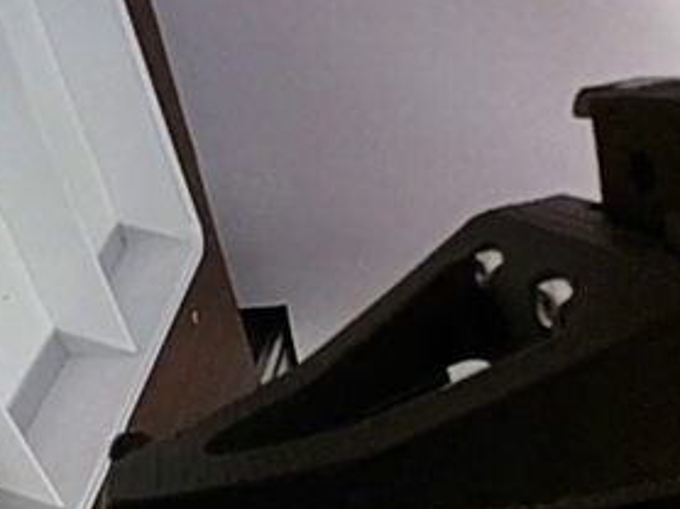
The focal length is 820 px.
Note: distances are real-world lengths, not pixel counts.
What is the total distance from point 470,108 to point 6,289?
1.098ft

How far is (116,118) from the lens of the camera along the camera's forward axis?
34.3 centimetres

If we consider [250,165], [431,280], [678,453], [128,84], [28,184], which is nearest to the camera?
[678,453]

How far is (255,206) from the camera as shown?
1.877 feet

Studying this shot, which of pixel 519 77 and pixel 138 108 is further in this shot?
pixel 519 77

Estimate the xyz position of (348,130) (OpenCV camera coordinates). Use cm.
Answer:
(0.6, -8.1, 53.9)

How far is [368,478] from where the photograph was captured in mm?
89

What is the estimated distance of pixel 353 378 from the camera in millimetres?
119

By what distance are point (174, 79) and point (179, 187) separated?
184mm

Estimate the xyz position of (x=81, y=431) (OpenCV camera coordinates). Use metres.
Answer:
(-0.091, 0.065, 0.282)

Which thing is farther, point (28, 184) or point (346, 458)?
point (28, 184)

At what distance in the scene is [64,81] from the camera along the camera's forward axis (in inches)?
13.06

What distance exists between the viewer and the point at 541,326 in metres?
0.109

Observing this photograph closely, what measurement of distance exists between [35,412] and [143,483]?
0.208 meters

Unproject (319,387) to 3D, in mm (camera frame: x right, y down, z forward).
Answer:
(-3, 19, 116)

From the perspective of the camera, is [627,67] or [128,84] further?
[627,67]

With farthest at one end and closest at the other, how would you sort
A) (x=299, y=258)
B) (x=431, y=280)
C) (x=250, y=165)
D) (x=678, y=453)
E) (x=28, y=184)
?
(x=299, y=258) → (x=250, y=165) → (x=28, y=184) → (x=431, y=280) → (x=678, y=453)

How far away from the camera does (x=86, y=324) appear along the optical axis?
31.2 centimetres

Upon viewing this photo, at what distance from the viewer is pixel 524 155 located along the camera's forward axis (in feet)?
1.765

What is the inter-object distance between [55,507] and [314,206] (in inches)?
13.66

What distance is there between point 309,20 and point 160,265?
0.214 meters

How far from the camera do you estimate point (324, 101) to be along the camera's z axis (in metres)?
0.529

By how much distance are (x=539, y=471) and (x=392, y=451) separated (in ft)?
0.052
